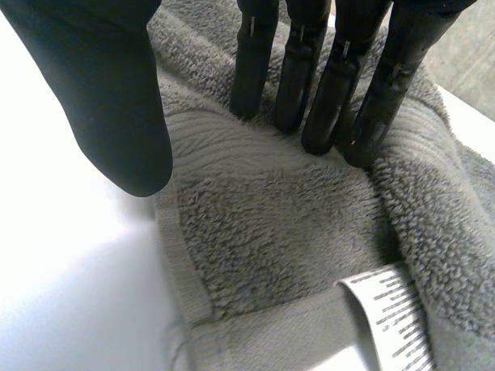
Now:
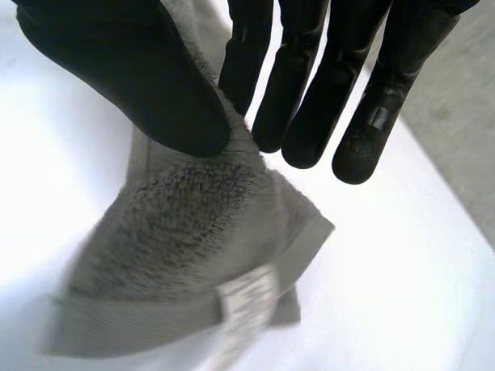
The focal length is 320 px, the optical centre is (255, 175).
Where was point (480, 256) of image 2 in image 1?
out of view
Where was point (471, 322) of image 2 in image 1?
out of view
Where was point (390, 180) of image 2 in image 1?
out of view
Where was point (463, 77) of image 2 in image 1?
out of view
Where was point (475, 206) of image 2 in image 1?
out of view
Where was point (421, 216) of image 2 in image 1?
out of view
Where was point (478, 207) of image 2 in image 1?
out of view
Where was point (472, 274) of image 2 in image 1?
out of view
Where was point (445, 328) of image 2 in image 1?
out of view
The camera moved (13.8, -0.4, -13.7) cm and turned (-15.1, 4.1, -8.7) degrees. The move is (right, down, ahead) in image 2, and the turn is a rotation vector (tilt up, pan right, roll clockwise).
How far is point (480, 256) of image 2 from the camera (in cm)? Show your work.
Same point in image 1: out of view, so can't triangulate
Depth ≈ 61.6 cm
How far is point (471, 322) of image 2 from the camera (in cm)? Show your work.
Same point in image 1: out of view, so can't triangulate
Depth ≈ 52.5 cm
